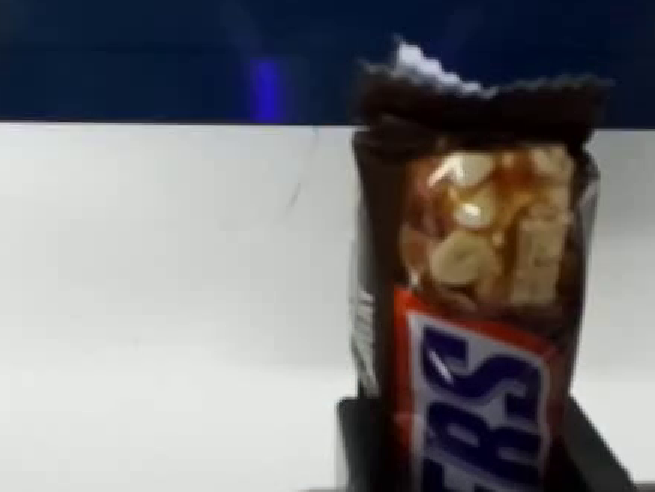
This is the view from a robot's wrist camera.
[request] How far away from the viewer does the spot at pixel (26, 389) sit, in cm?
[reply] It's about 33.1 centimeters away.
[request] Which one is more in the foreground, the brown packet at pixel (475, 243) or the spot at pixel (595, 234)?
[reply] The brown packet at pixel (475, 243) sits closer.
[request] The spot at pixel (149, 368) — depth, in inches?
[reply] Somewhere near 12.5 inches.
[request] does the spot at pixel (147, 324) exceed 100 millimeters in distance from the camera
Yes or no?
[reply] yes
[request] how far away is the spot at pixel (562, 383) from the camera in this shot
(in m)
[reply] It's roughly 0.149 meters from the lens.
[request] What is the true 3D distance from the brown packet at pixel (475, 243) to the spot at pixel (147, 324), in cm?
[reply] It's about 17.6 centimeters.
